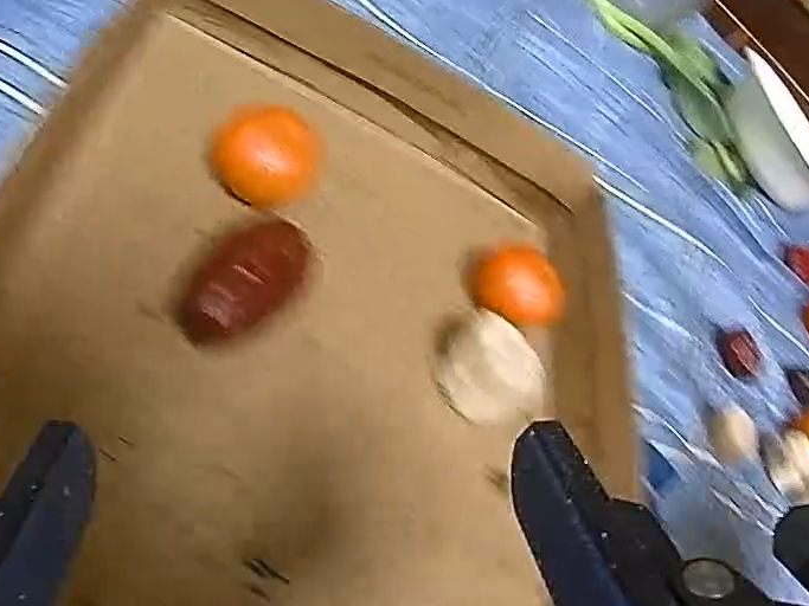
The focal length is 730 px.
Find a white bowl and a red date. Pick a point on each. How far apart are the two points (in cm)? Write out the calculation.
White bowl: pixel (784, 154), depth ≈ 46.7 cm
Red date: pixel (251, 271), depth ≈ 19.8 cm
Difference in the image plane ≈ 38.6 cm
Depth difference = 46.7 - 19.8 = 26.9 cm
Distance = sqrt(difference in the image plane^2 + depth difference^2) = sqrt(38.6^2 + 26.9^2) = 47.0 cm
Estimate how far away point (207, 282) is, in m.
0.194
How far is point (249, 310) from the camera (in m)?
0.197
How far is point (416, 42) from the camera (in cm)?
35.0
